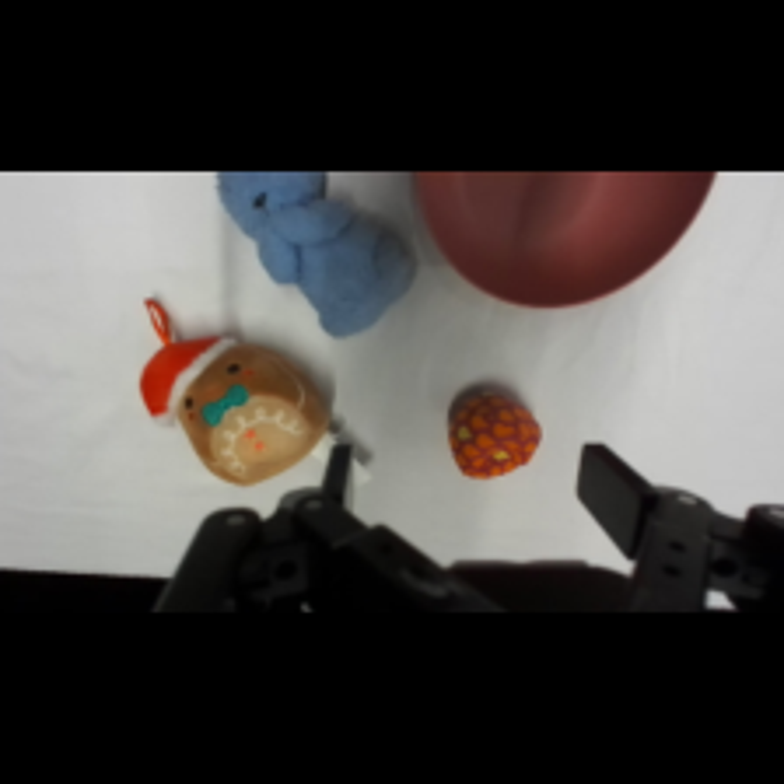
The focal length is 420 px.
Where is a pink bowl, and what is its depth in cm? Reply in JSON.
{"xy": [523, 239], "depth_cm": 31.3}
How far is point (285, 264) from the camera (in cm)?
26.9
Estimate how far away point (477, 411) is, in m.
0.33
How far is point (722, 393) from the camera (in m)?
0.36
